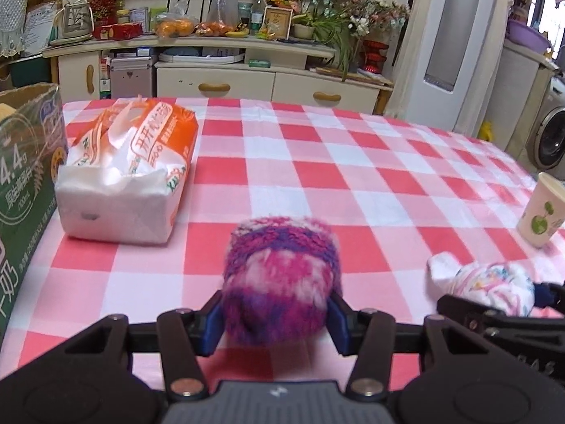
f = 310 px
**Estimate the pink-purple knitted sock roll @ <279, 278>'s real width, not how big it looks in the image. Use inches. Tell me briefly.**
The pink-purple knitted sock roll @ <279, 278> is roughly 2.1 inches across.

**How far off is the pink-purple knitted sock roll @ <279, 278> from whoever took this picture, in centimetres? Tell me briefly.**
The distance from the camera to the pink-purple knitted sock roll @ <279, 278> is 12.5 centimetres.

